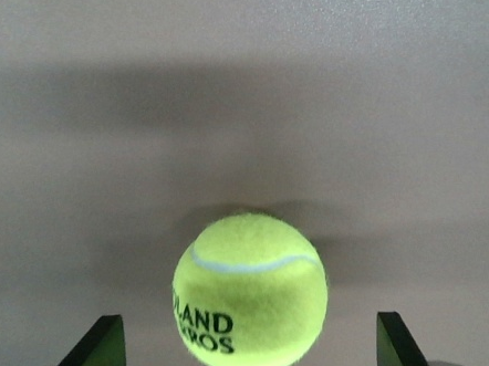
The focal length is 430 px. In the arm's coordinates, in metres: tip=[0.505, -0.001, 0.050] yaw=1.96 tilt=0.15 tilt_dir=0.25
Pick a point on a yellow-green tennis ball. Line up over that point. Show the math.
Yellow-green tennis ball: at (250, 290)
Where the gripper would land: (251, 321)
Gap right in the image ≈ -0.001 m
Gap up in the image ≈ 0.011 m
Image right, in the arm's axes = (cos(yaw), sin(yaw)) = (cos(1.96), sin(1.96)) = (-0.379, 0.925)
Image up, in the arm's axes = (-sin(yaw), cos(yaw)) = (-0.925, -0.379)
Move = gap right × image right + gap up × image up = -0.001 × (-0.379, 0.925) + 0.011 × (-0.925, -0.379) = (-0.010, -0.005) m
Goal = tip + move = (0.505, -0.001) + (-0.010, -0.005) = (0.495, -0.006) m
Distance to move = √((-0.010)² + (-0.005)²) = 0.011 m
Lined up to begin with (within 0.02 m)? 0.011 < 0.02, so yes
